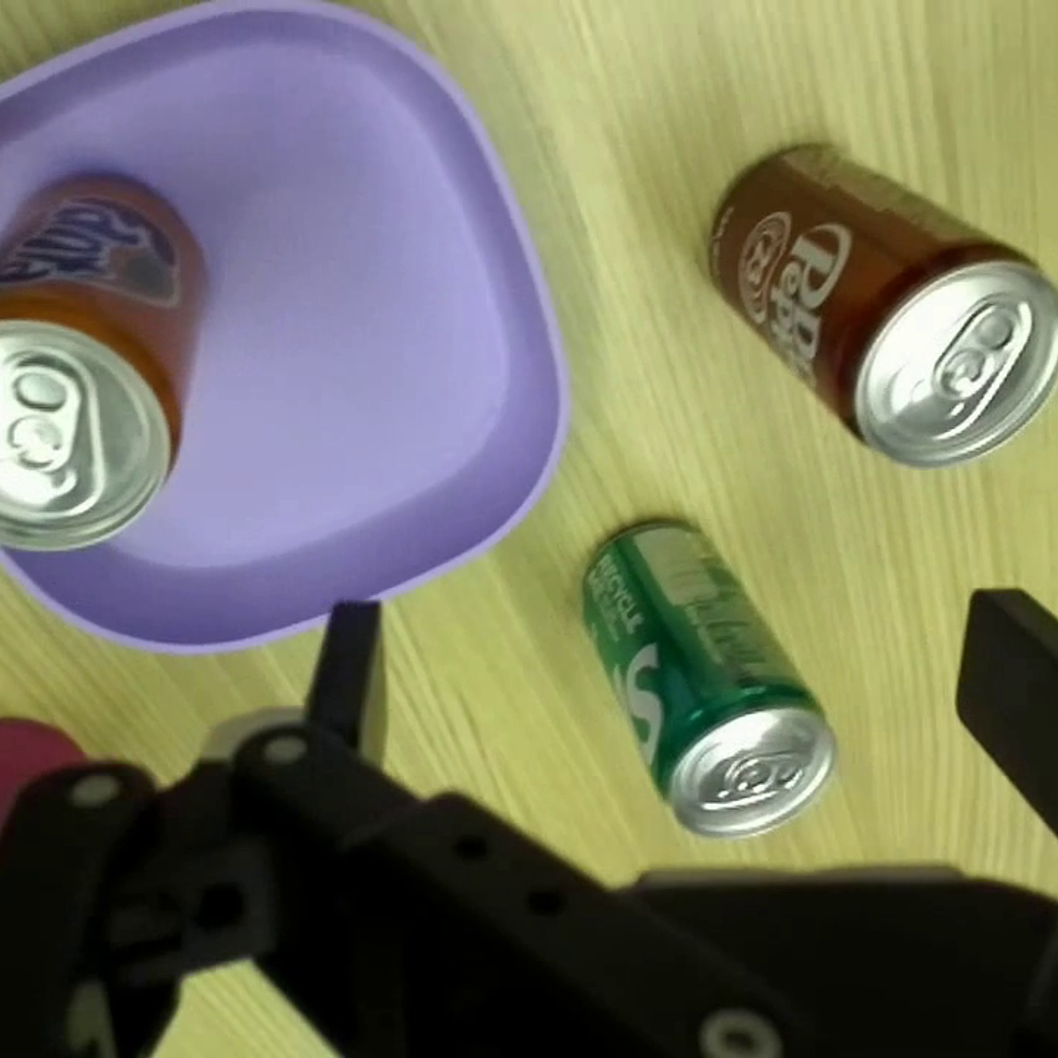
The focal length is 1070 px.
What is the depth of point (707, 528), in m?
0.404
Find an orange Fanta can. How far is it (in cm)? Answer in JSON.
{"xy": [109, 294], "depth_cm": 23.0}
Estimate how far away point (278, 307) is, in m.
0.328
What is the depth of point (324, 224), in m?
0.317
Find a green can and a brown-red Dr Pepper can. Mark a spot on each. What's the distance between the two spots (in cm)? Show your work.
Green can: at (697, 661), depth ≈ 33.0 cm
Brown-red Dr Pepper can: at (854, 281), depth ≈ 26.1 cm
Difference in the image plane ≈ 10.5 cm
Depth difference = 33.0 − 26.1 = 6.9 cm
Straight-line distance = √(difference in the image plane² + depth difference²) = √(10.5² + 6.9²) = 12.6 cm
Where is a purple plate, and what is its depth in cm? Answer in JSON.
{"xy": [359, 324], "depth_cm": 33.6}
